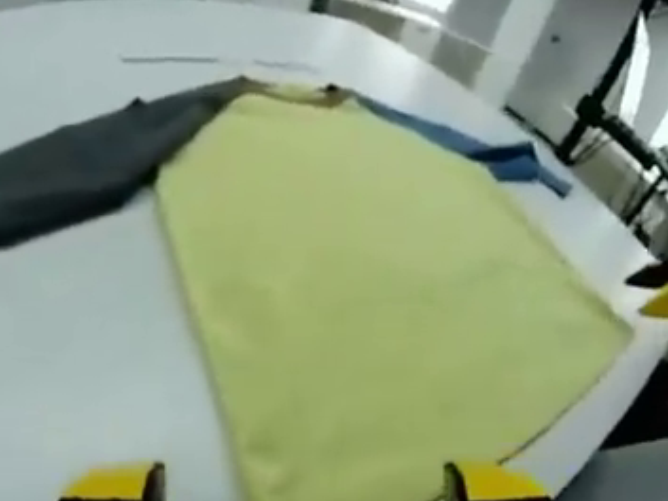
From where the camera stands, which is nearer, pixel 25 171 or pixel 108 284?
pixel 108 284

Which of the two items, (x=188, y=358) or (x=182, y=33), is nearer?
(x=188, y=358)

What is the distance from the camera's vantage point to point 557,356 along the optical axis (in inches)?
9.84

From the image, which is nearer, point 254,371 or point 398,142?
point 254,371

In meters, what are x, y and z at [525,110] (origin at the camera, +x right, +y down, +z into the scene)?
(2.422, -1.817, 4.480)

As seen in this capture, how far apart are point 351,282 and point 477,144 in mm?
380

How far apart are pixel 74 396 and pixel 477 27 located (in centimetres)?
472.2

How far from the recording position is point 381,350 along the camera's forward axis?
0.204 metres

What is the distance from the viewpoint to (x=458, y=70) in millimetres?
3889

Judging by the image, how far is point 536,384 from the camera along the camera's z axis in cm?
22.2

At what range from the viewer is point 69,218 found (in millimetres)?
202

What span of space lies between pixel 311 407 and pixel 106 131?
0.842ft

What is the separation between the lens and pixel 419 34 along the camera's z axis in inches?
111.59

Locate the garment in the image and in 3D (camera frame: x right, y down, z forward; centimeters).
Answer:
(381,269), at (3.0, 1.2, 25.2)

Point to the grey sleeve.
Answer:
(2, 193)

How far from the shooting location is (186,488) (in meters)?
0.124

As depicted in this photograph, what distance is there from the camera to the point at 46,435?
115 millimetres

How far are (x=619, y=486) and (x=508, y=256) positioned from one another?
0.208m

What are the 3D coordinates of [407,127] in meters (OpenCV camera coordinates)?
(0.090, -0.150, 0.467)

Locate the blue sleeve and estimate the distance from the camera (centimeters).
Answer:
(494, 157), 50.8 centimeters
